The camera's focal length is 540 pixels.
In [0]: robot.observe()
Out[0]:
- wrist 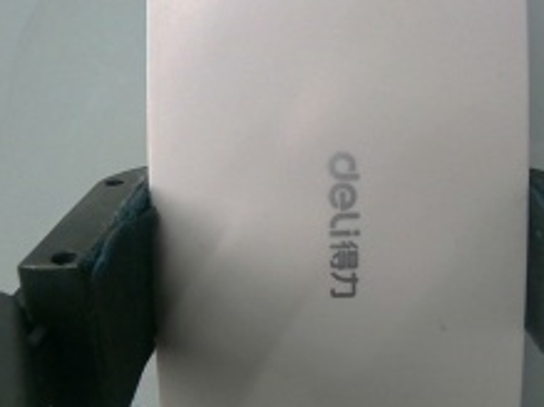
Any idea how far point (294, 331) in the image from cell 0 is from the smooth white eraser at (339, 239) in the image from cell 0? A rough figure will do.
0.02 m.
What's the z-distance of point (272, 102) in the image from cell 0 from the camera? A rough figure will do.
0.10 m.
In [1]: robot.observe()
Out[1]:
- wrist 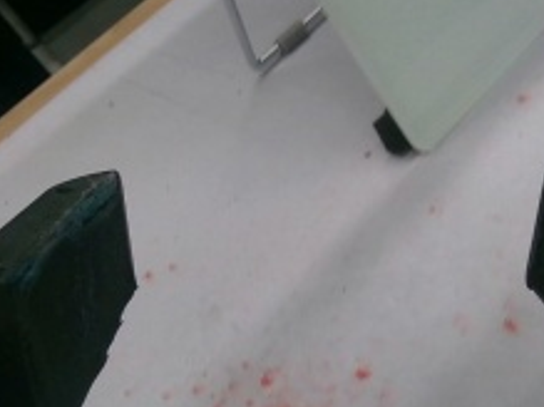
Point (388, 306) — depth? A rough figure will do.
0.17 m.
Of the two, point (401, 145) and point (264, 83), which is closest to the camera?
Point (401, 145).
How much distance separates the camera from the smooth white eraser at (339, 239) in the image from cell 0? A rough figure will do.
0.10 m.
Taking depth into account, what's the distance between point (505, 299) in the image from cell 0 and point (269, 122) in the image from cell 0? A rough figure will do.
0.05 m.
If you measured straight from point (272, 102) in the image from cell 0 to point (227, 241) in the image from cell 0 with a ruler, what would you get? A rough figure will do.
0.03 m.
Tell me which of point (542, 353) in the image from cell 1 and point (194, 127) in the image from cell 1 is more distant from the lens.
Point (194, 127) in the image from cell 1.
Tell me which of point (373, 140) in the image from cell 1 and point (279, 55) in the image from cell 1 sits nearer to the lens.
Point (373, 140) in the image from cell 1.
